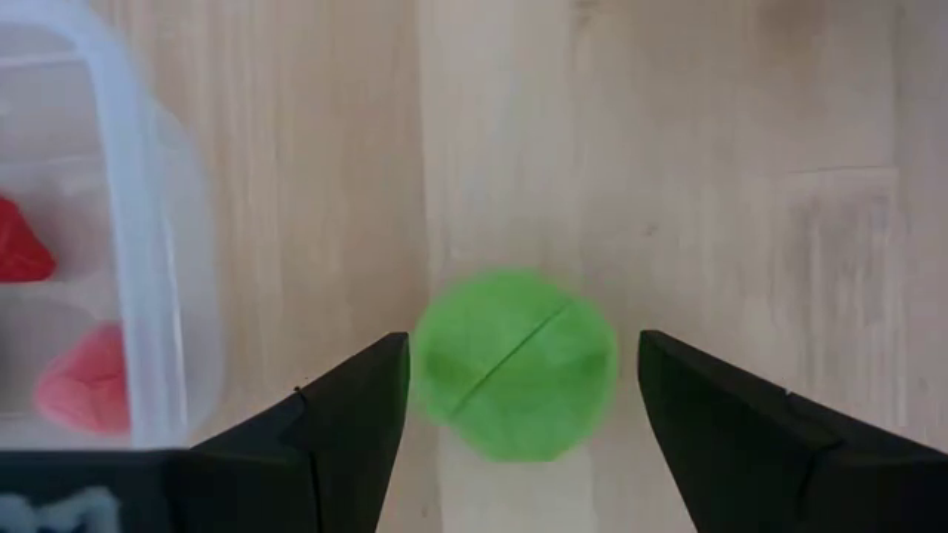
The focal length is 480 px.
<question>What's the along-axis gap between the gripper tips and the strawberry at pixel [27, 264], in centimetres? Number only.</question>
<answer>3.8</answer>
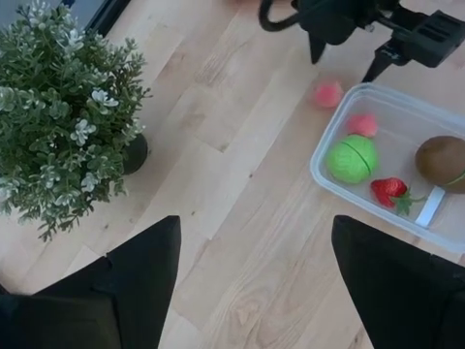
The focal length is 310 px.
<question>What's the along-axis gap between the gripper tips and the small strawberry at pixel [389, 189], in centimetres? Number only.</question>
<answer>20.5</answer>
